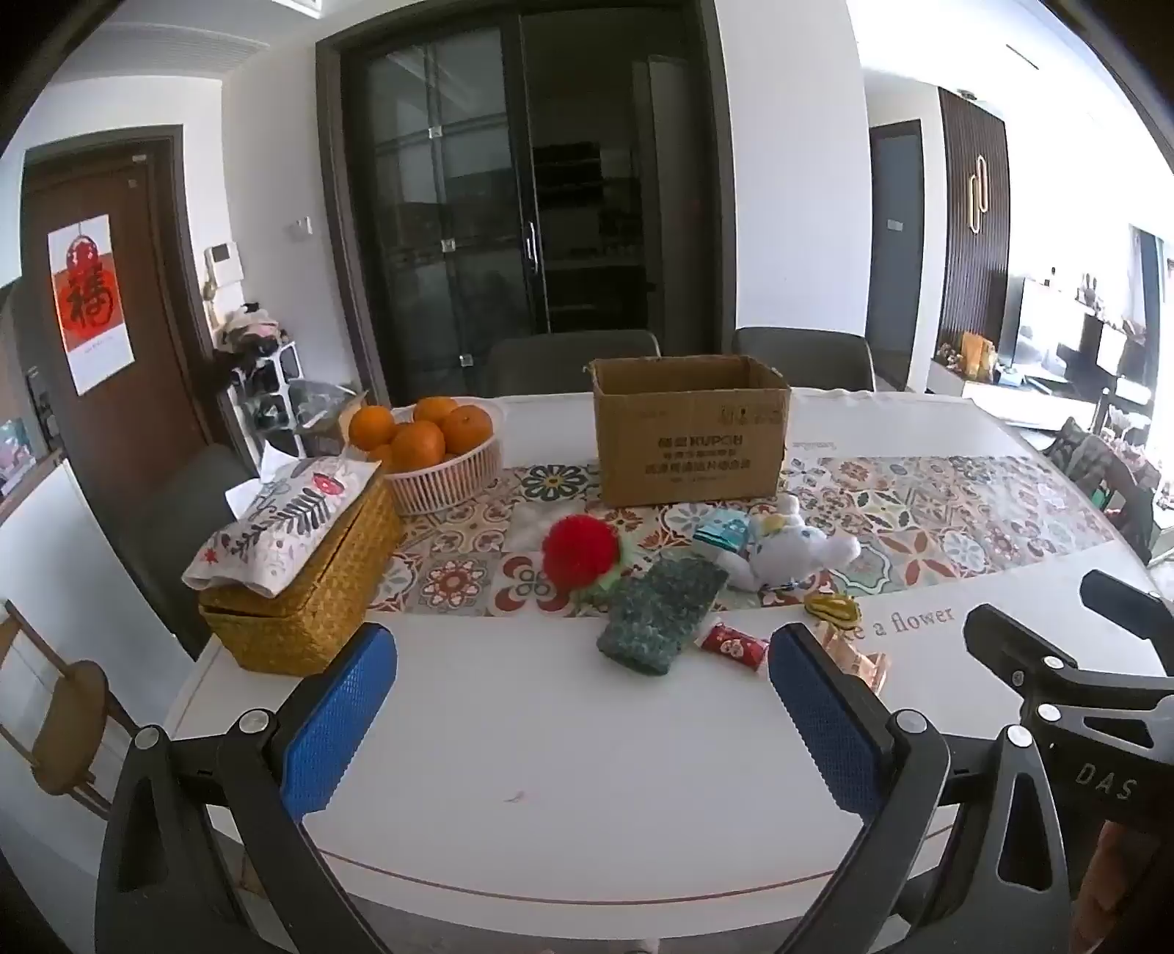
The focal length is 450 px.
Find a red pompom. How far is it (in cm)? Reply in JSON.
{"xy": [580, 548], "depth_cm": 43.3}
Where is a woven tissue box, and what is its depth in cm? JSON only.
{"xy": [291, 634], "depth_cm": 34.1}
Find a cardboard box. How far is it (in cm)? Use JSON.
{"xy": [682, 428], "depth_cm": 51.0}
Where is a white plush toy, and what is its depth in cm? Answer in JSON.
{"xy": [789, 551], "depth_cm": 40.9}
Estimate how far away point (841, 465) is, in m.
0.626
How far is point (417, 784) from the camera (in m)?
0.293
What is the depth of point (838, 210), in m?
1.280
